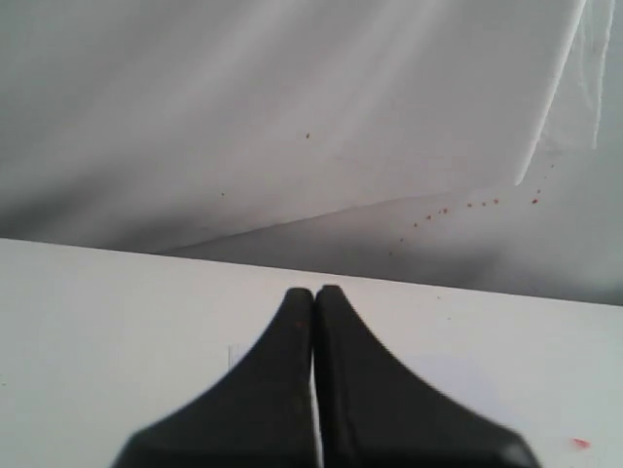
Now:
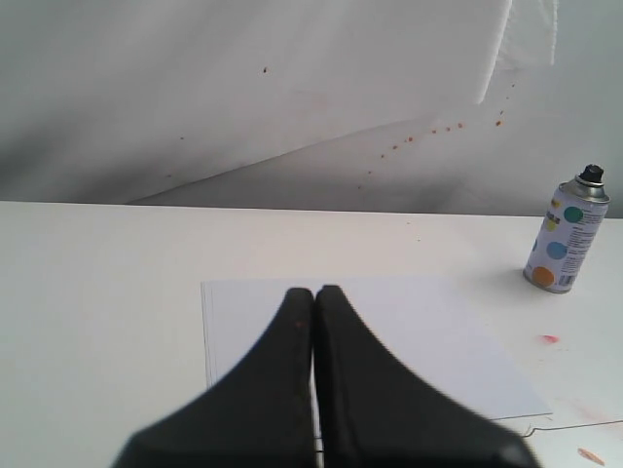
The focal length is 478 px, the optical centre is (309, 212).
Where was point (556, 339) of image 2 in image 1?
[588, 445]
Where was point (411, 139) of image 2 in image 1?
[445, 211]
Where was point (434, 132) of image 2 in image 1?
[469, 205]
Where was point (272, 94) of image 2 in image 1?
[312, 159]
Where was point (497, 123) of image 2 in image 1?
[534, 201]
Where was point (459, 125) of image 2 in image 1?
[495, 201]
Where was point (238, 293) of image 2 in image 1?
hidden
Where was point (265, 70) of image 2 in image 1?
[307, 136]
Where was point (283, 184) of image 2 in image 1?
[315, 245]
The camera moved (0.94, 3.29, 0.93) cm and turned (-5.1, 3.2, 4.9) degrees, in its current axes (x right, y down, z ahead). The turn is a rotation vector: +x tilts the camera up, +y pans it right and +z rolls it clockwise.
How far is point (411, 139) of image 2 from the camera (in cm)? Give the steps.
Same point in image 1: (445, 211)
Lens distortion: small
With the camera's turn undone = (445, 211) rotated by (5.1, -3.2, -4.9) degrees = (415, 158)
Parallax in y = 158 - 139 = 19 px
Pixels from centre = 158 - 212 = -54 px
Depth = (focal length × move down - pixels from centre × move ahead) / parallax = (478 × 3.29 - (-54) × 0.93) / 19 = (1572.62 - (-50.22)) / 19 = 1622.84 / 19 = 85.4 cm
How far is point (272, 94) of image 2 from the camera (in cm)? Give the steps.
Same point in image 1: (312, 159)
Lens distortion: small
With the camera's turn undone = (312, 159) rotated by (5.1, -3.2, -4.9) degrees = (279, 116)
Parallax in y = 116 - 94 = 22 px
Pixels from centre = 116 - 212 = -96 px
Depth = (focal length × move down - pixels from centre × move ahead) / parallax = (478 × 3.29 - (-96) × 0.93) / 22 = (1572.62 - (-89.28)) / 22 = 1661.9 / 22 = 75.5 cm
